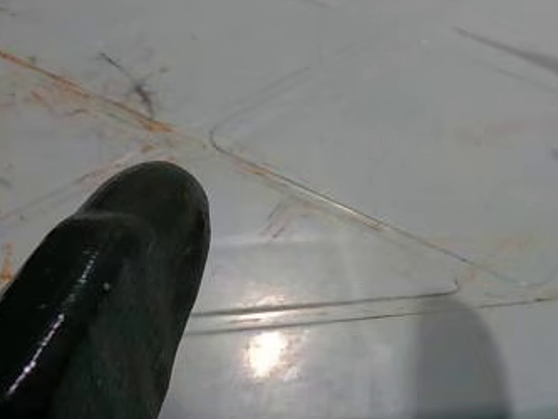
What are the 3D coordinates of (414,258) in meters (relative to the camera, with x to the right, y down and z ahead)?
(0.034, 0.012, 0.167)

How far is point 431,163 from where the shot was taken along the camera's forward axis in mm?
198

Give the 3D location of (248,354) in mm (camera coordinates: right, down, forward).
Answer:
(-6, 29, 142)

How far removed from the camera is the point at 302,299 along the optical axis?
0.154 metres

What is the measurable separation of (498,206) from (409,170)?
2.8 centimetres

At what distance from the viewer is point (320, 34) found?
0.255 m

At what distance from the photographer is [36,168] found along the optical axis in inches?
7.15

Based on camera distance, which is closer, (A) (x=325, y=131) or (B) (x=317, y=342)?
(B) (x=317, y=342)

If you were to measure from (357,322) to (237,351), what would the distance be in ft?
0.089

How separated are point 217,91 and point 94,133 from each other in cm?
4.2

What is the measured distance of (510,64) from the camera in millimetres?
251

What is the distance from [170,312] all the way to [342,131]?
0.127 meters

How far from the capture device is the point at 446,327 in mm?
151

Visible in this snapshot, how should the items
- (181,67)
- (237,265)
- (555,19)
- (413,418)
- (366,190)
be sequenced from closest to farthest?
(413,418) → (237,265) → (366,190) → (181,67) → (555,19)

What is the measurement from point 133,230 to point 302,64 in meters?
0.169

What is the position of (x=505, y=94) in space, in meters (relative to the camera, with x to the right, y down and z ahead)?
(0.081, -0.041, 0.232)

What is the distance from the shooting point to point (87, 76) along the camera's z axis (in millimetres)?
218

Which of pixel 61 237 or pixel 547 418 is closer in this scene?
pixel 61 237

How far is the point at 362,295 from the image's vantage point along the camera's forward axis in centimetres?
15.7

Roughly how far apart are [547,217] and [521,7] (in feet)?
0.501

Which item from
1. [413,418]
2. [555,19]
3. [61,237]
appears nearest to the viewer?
[61,237]

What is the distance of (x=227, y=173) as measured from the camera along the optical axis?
0.187 meters
